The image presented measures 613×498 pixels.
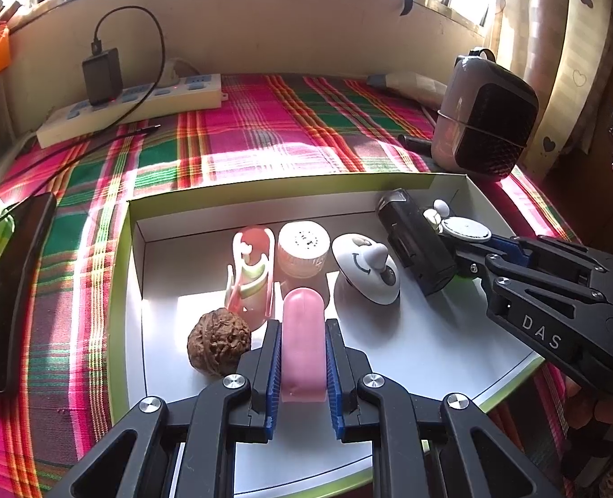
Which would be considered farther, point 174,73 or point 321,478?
point 174,73

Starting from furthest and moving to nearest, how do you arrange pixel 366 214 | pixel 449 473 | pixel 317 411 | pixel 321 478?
pixel 366 214, pixel 317 411, pixel 321 478, pixel 449 473

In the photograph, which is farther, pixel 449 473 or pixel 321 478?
pixel 321 478

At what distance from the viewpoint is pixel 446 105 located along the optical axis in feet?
0.71

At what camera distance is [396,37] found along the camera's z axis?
1.265 feet

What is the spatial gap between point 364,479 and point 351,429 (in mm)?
25

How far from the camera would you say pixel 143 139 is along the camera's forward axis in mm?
226

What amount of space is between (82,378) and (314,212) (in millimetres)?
169

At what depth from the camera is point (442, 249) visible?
0.15 m

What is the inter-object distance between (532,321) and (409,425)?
7.1 centimetres

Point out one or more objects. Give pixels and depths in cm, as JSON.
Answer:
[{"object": "brown wrinkled walnut", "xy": [219, 347], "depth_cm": 9.8}, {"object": "pink-and-white clip-like holder", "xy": [251, 281], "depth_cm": 12.7}]

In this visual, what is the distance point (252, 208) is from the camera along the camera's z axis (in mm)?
158

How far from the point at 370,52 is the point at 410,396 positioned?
0.53 metres

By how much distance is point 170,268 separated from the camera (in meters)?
0.14

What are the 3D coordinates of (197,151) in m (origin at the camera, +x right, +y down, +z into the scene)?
(-0.095, -0.086, 0.217)

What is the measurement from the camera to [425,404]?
69 mm

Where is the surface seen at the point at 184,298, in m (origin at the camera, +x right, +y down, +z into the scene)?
(-0.063, 0.026, 0.132)

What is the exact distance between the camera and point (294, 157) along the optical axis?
22.9 centimetres
